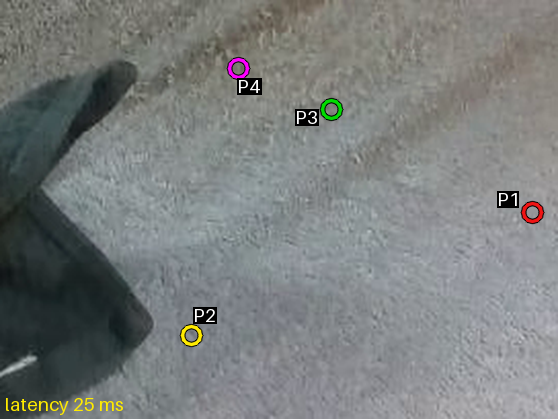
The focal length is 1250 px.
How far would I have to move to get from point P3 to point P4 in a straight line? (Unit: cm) 3.5 centimeters
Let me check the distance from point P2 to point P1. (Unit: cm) 13.1 centimeters
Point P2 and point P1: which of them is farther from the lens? point P1
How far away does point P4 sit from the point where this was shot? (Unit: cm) 42.5 centimeters
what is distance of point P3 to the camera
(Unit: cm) 42.8 centimeters
